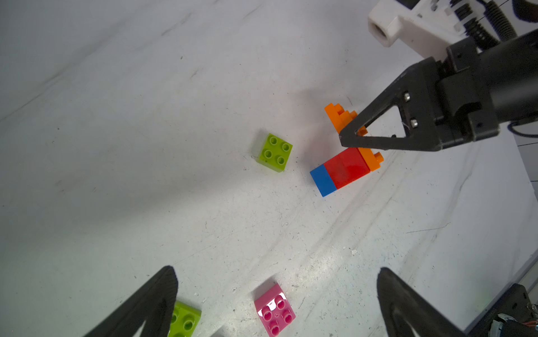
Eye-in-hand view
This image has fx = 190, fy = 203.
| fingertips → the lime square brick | 14 centimetres |
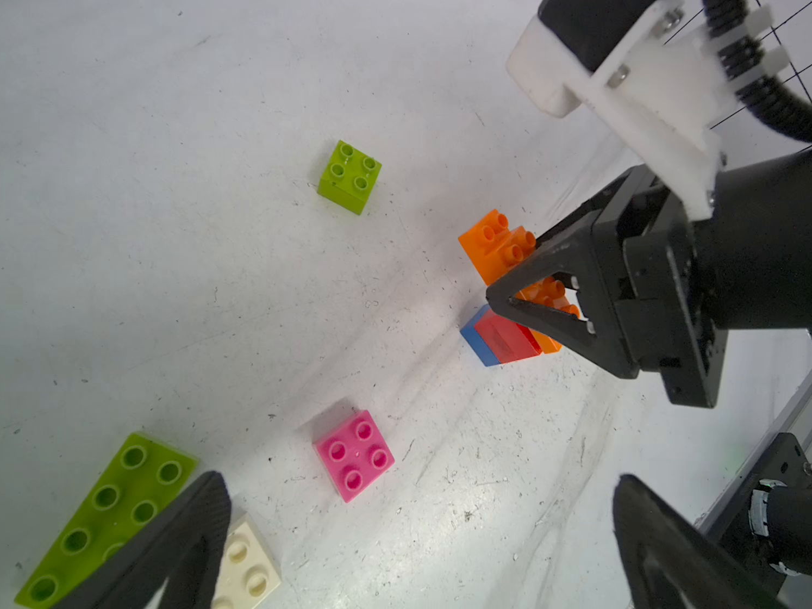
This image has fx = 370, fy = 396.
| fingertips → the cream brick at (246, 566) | 12 centimetres |
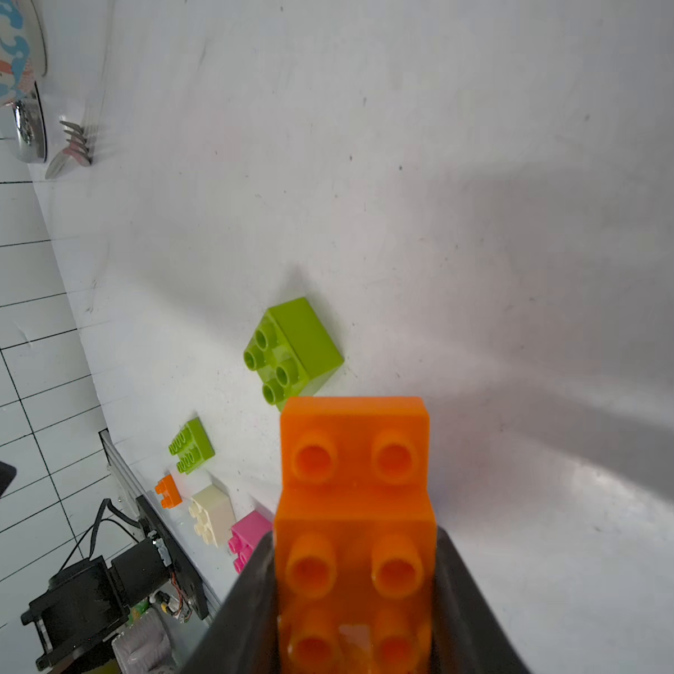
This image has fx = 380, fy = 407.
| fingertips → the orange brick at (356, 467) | 3 centimetres |
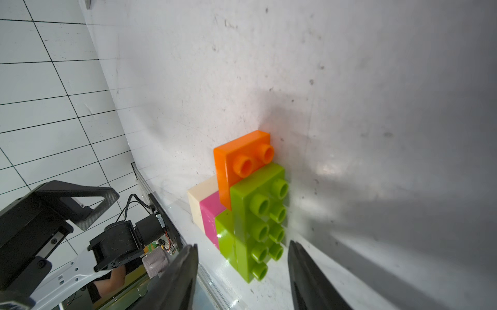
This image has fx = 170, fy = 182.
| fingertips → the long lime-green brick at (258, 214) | 3 centimetres |
